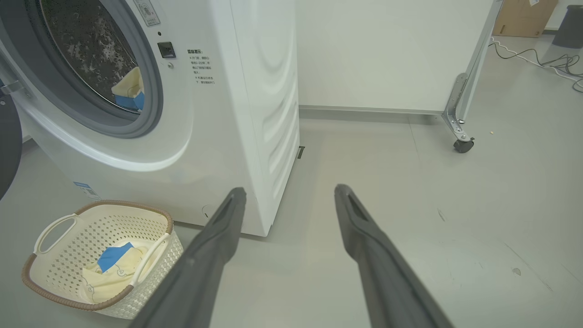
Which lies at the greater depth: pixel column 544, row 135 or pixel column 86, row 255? pixel column 544, row 135
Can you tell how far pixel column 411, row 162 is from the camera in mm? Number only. 806
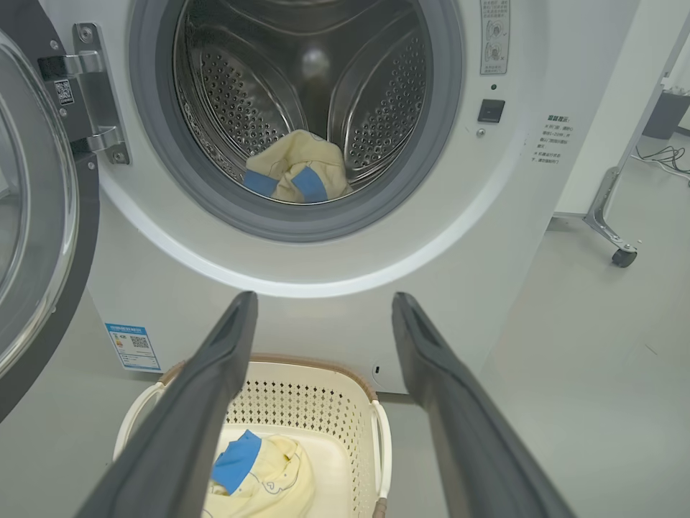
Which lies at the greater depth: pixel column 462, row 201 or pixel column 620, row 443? pixel column 620, row 443
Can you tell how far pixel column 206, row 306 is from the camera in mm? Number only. 489
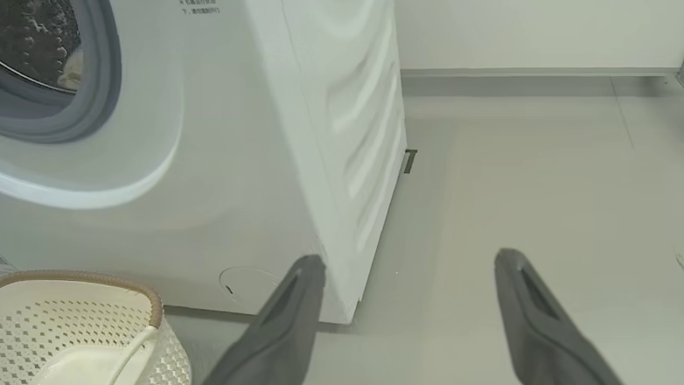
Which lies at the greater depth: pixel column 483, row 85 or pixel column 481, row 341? pixel column 483, row 85
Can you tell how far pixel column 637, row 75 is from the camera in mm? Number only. 857
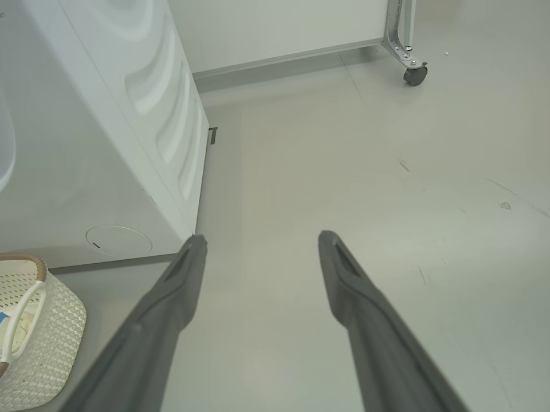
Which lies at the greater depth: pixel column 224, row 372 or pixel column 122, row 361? pixel column 224, row 372
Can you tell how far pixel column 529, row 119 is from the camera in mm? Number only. 681
